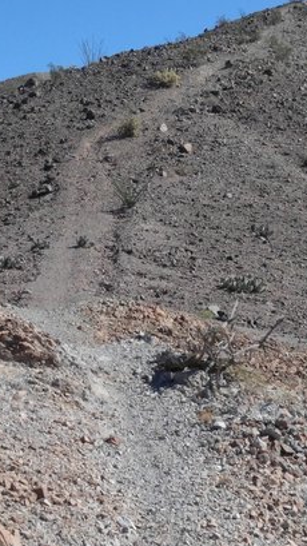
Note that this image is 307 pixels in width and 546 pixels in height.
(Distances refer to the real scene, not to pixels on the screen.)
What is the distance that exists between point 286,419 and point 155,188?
11.3 m

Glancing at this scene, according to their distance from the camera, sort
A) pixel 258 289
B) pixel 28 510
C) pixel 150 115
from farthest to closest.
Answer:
pixel 150 115, pixel 258 289, pixel 28 510

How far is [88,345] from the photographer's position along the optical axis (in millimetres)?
11222

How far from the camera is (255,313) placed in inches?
577

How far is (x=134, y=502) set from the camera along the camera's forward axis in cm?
778

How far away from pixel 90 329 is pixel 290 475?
365cm

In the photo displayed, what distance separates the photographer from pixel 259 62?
87.9 feet

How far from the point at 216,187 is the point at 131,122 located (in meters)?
3.11

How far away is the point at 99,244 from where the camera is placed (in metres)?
17.4

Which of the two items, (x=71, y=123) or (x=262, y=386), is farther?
(x=71, y=123)

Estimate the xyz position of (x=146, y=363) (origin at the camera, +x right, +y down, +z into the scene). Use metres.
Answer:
(-0.07, 0.88, 10.82)

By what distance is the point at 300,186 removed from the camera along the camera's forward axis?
20966 millimetres

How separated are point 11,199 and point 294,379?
410 inches

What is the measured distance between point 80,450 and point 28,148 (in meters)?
15.3

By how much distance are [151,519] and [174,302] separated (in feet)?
24.0

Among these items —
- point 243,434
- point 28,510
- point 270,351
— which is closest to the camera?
point 28,510

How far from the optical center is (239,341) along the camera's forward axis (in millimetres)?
11890

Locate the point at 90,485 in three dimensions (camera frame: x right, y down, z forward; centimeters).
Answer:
(-44, 147, 771)

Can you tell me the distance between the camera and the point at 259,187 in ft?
68.4

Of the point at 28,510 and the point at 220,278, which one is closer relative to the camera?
the point at 28,510

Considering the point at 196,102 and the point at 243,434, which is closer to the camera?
the point at 243,434

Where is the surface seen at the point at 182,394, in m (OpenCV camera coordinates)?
(0.26, 1.10, 10.09)

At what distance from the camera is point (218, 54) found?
2772cm
